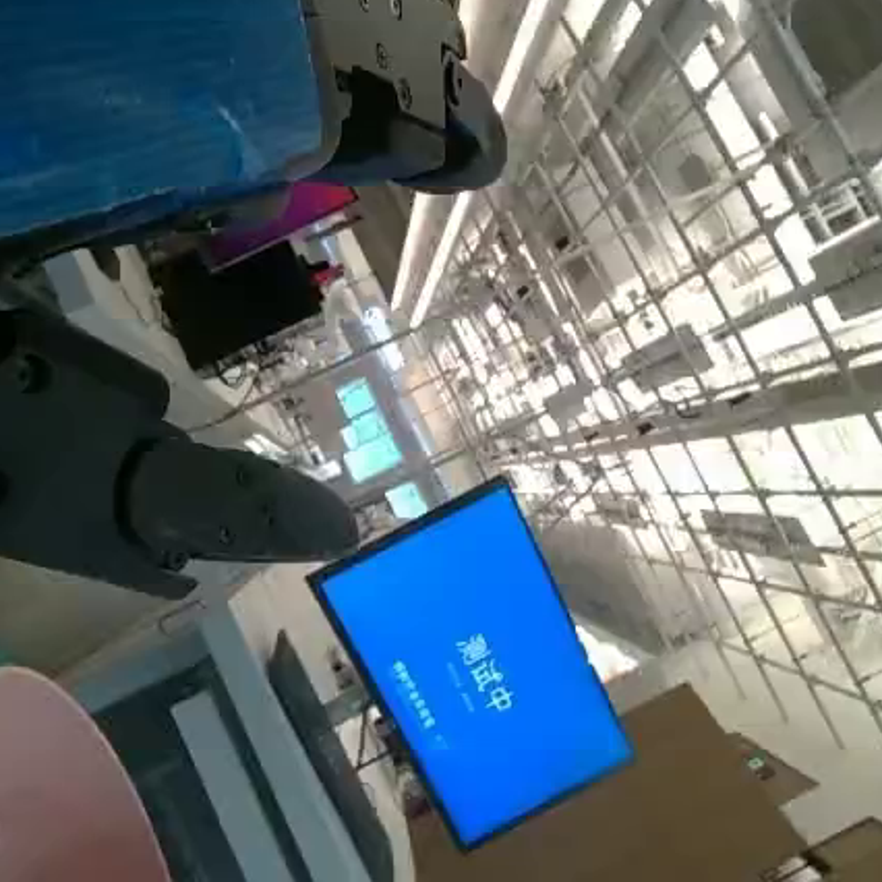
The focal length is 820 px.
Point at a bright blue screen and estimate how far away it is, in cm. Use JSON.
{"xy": [479, 684], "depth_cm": 126.5}
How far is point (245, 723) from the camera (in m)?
1.082
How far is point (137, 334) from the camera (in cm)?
141.5
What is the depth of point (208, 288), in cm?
183.8
